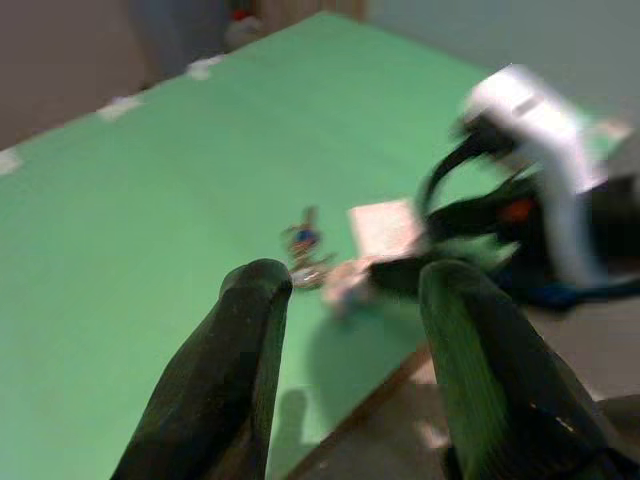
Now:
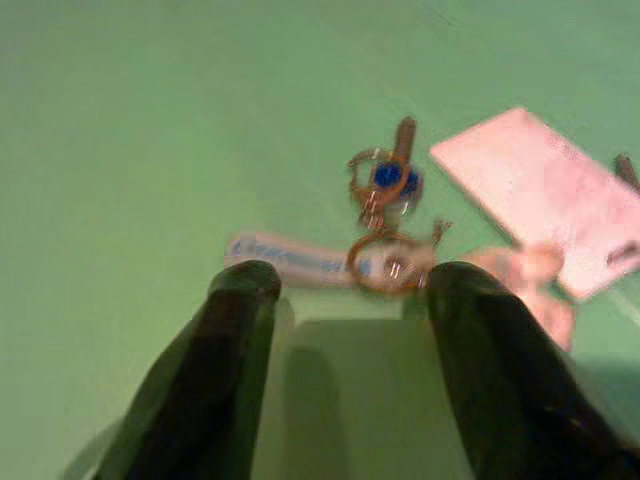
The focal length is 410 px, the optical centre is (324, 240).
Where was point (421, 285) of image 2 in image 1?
[322, 280]
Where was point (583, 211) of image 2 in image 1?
[394, 240]
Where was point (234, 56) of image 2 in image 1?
[215, 181]
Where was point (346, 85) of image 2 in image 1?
[279, 191]
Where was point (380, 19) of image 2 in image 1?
[294, 151]
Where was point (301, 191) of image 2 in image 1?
[262, 249]
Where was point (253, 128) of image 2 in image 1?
[233, 220]
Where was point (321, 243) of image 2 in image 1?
hidden
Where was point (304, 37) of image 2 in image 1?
[253, 166]
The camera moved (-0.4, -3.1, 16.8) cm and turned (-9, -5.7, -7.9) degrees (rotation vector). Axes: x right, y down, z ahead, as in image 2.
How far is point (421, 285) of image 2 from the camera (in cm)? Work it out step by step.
Same point in image 1: (322, 280)
Lens distortion: small
With the camera's turn undone = (322, 280) rotated by (9, 5.7, 7.9) degrees = (362, 218)
Disparity in y = 218 − 285 = -67 px
Pixels from centre = 218 − 240 = -22 px
Depth = (focal length × move down − pixels from centre × move ahead) ÷ disparity = (410 × (-3.1) − (-22) × 16.8) ÷ (-67) = (-1271 − (-369.6)) ÷ (-67) = -901.4 ÷ (-67) = 13.5 cm
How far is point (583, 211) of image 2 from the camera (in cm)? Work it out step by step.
Same point in image 1: (394, 240)
Lens distortion: small
With the camera's turn undone = (394, 240) rotated by (9, 5.7, 7.9) degrees = (442, 187)
Disparity in x = 442 − 583 = -141 px
Pixels from centre = 442 − 324 = 118 px
Depth = (focal length × move right − pixels from centre × move ahead) ÷ disparity = (410 × (-0.4) − 118 × 16.8) ÷ (-141) = (-164 − 1982.4) ÷ (-141) = -2146.4 ÷ (-141) = 15.2 cm
